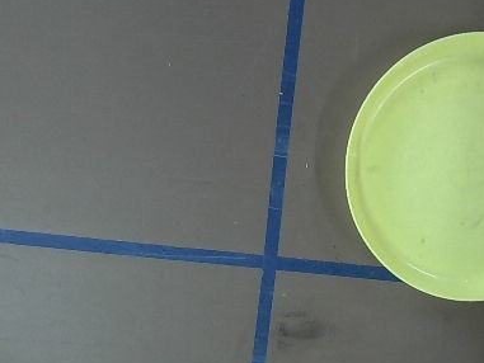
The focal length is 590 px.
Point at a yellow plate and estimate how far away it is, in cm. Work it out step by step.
Location: (475, 163)
Endpoints: (475, 33), (475, 300)
Size in pixels = 300 − 33 = 267 px
Physical size ≈ 18.4 cm
Depth = focal length × physical size / size in pixels = 590 × 18.4 / 267 = 40.7 cm
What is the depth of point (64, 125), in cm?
40.5
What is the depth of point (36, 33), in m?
0.40
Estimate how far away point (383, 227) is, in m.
0.42
